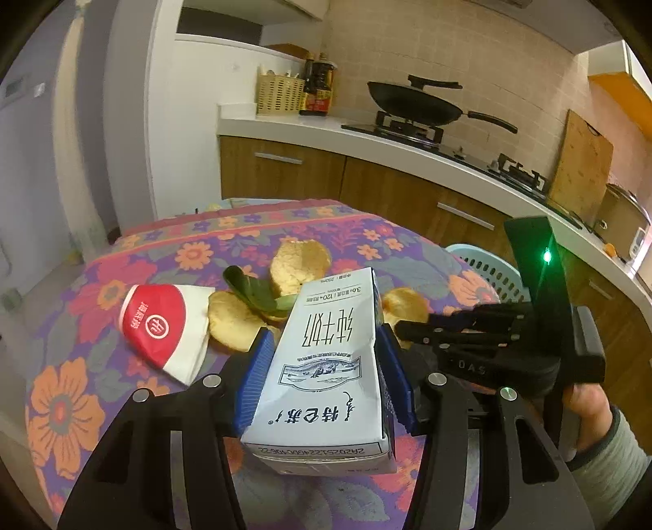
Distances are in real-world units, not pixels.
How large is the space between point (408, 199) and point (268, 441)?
21.68 inches

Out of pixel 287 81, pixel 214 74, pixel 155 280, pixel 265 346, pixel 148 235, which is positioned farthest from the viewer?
pixel 287 81

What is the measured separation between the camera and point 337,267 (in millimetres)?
293

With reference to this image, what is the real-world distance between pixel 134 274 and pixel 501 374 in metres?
0.35

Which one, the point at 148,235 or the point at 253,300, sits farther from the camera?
the point at 148,235

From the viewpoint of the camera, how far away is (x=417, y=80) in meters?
0.58

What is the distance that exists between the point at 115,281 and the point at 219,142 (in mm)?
573

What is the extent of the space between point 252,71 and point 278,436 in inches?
35.04

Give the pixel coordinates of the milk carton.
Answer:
(326, 367)

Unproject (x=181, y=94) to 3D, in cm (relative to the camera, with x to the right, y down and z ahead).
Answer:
(-35.4, -42.8, 42.3)

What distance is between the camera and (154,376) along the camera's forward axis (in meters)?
0.16

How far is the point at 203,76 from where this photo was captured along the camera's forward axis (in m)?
0.45

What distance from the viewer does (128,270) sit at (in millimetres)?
237

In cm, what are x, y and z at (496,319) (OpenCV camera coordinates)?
(13.9, 4.0, 16.7)

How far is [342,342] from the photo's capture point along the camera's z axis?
0.11 meters

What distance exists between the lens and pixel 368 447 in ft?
0.20

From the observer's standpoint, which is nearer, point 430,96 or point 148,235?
point 148,235

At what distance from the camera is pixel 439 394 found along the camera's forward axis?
66mm
